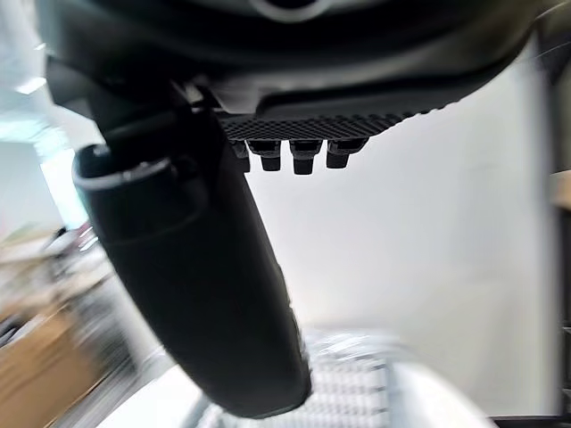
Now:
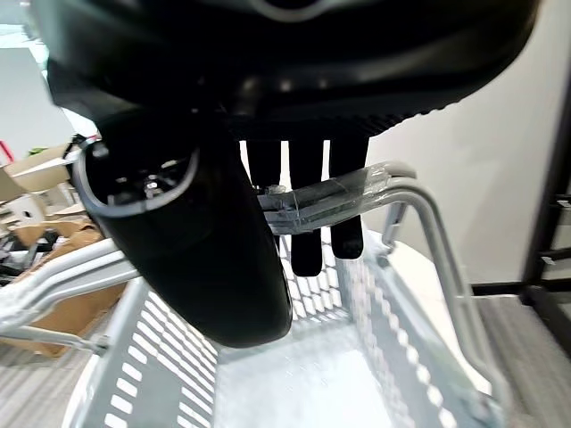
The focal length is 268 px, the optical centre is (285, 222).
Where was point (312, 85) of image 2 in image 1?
on the gripper
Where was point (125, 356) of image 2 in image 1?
out of view
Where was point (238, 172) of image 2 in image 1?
on the gripper
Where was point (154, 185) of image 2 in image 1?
moved
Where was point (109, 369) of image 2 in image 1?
out of view
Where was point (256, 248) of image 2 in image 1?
on the gripper
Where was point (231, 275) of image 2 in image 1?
on the gripper
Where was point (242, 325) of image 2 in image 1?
on the gripper
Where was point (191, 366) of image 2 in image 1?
out of view
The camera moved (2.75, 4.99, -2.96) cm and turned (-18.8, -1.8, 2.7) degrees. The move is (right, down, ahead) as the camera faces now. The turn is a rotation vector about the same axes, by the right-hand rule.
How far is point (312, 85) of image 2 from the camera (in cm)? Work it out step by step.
Same point in image 1: it moves with the camera, so can't triangulate
Depth ~ 5.2 cm
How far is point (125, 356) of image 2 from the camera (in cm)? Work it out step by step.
Same point in image 1: out of view, so can't triangulate
Depth ~ 23.7 cm
